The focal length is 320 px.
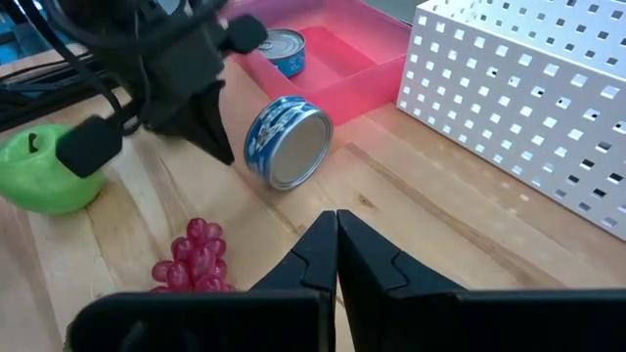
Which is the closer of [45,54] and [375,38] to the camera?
[375,38]

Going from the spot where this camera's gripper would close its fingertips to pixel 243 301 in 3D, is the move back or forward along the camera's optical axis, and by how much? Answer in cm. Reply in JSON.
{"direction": "back", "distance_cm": 7.5}

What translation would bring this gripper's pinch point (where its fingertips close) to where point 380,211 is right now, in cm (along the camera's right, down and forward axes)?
(5.5, 1.7, 18.9)

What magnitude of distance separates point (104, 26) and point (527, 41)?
1.385ft

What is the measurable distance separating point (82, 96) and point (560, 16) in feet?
1.907

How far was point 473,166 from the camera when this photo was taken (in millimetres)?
329

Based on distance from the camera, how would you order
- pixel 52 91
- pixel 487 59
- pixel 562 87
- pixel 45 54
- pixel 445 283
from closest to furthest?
pixel 445 283, pixel 562 87, pixel 487 59, pixel 52 91, pixel 45 54

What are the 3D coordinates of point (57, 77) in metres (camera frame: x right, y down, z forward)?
(-0.345, -0.129, 0.428)

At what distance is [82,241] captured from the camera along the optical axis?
0.287 metres

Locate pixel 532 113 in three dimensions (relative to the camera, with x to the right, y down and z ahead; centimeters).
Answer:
(19.0, -5.1, 27.1)

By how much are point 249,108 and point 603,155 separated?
35.2 cm

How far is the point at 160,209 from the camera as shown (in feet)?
1.009

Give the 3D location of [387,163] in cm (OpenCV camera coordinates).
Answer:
(8.1, -1.0, 33.7)

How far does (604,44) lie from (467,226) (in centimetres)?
23.7

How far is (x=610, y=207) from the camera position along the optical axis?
10.27 inches

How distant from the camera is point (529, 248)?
268 millimetres

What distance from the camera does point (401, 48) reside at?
421 millimetres

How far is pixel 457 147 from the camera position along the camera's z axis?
34.9cm

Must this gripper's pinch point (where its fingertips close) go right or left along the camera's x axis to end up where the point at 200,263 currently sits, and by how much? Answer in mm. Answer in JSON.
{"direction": "left", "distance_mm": 88}

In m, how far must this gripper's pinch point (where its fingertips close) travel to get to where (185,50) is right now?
0.159

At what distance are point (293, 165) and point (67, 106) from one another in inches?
13.47

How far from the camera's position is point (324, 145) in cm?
31.1

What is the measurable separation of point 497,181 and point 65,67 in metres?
0.568

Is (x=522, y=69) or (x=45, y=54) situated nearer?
(x=522, y=69)

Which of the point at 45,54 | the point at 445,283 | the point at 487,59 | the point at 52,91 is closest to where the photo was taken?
the point at 445,283

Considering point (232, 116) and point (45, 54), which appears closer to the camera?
point (232, 116)

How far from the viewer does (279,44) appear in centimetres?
44.3
